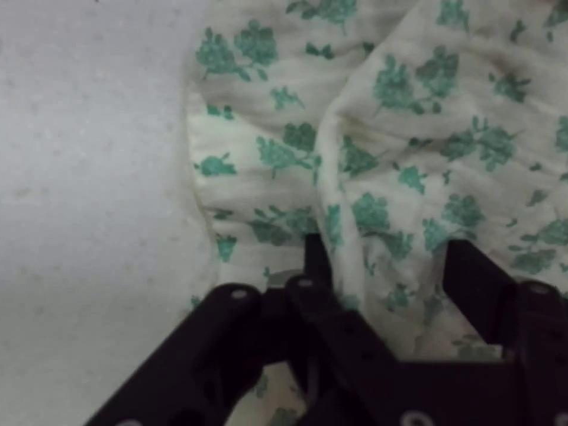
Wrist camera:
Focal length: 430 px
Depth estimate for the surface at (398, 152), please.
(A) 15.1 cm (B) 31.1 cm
A

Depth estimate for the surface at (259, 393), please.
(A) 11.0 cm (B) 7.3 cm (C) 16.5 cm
C

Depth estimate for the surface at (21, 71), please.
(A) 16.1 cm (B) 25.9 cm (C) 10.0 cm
A

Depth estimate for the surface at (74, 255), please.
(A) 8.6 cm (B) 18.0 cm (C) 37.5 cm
B

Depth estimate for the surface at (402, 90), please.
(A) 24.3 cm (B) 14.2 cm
B

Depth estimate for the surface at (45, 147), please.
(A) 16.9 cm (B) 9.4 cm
A

